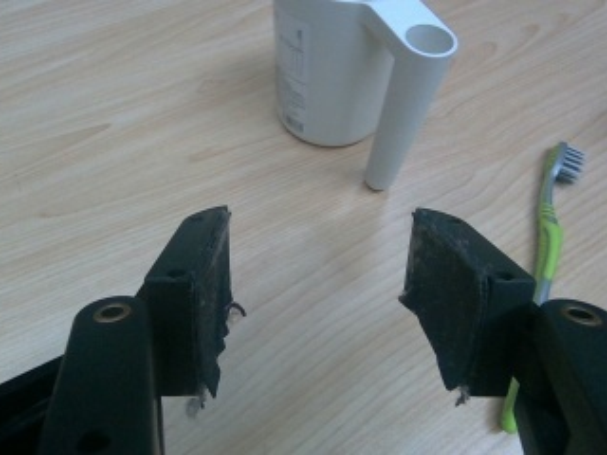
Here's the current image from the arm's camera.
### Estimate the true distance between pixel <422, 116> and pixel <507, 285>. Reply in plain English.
roughly 13.6 cm

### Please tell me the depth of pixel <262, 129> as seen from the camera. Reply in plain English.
Looks like 27.0 cm.

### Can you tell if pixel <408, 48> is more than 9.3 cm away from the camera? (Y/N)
Y

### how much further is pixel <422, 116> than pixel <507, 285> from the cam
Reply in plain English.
I'd say 11.9 cm.

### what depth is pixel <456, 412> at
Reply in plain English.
That's 18.8 cm.

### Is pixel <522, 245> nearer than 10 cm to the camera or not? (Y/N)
N

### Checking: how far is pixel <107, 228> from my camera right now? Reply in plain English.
Around 22.4 cm.

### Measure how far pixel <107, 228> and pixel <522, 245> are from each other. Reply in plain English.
Straight line: 23.3 cm.

